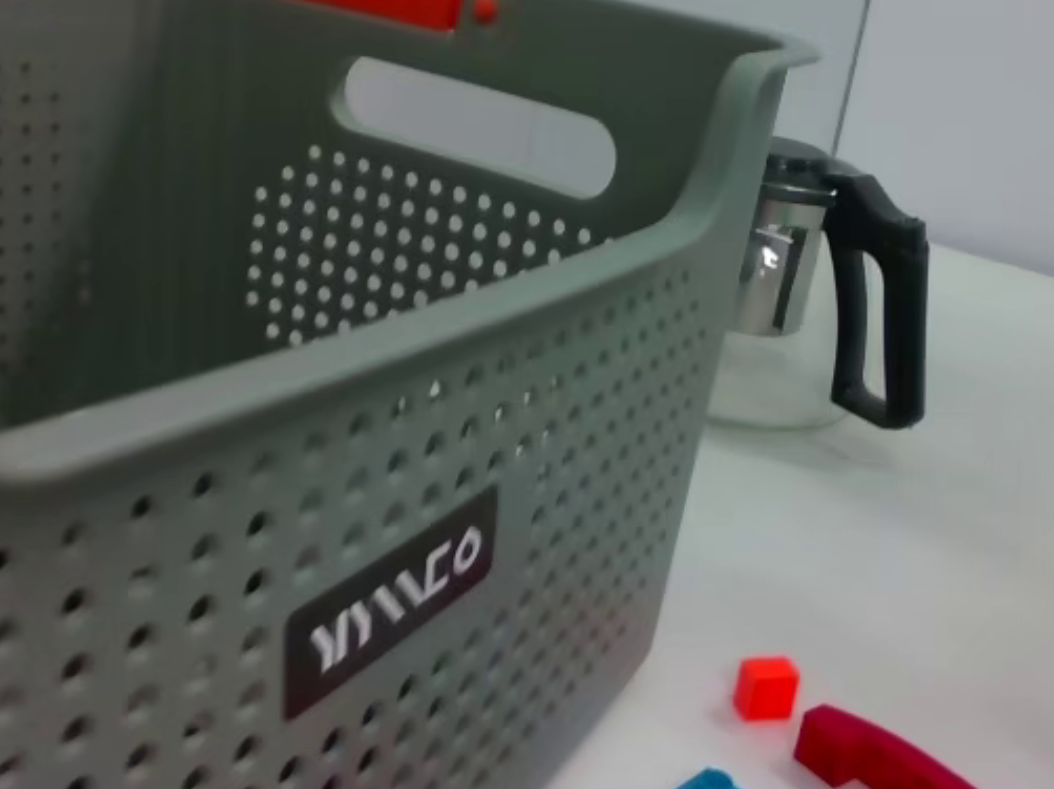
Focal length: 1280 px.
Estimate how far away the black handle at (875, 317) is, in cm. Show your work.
Real size: about 10.5 cm
Edges: (875, 181), (875, 424)
Size in pixels = 424 - 181 = 243 px
Distance = focal length * real size / size in pixels = 1280 * 10.5 / 243 = 55.3 cm
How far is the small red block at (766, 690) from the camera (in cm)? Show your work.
Real size: about 1.7 cm
Edges: (766, 657), (766, 718)
Size in pixels = 718 - 657 = 61 px
Distance = focal length * real size / size in pixels = 1280 * 1.7 / 61 = 35.7 cm
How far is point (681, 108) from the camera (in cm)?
37.5
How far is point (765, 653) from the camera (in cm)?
41.3
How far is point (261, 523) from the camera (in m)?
0.191
